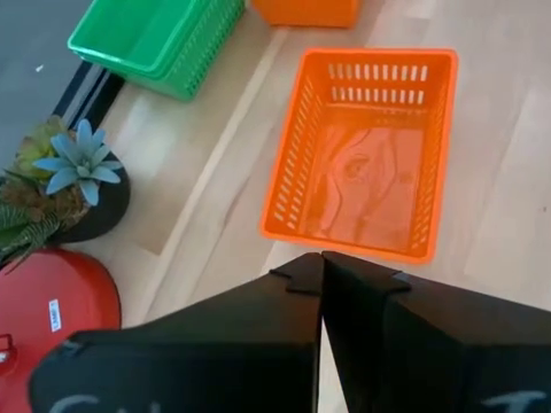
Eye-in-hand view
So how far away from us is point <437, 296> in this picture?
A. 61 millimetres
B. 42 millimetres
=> A. 61 millimetres
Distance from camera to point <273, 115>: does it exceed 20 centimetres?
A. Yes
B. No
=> A. Yes
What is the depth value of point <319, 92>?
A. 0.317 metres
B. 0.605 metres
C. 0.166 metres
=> A. 0.317 metres
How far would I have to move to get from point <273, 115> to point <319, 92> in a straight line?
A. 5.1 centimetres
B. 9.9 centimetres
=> A. 5.1 centimetres
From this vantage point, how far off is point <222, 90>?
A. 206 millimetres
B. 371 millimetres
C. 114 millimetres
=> B. 371 millimetres
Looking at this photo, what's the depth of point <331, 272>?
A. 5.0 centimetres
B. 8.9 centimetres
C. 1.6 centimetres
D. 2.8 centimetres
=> B. 8.9 centimetres
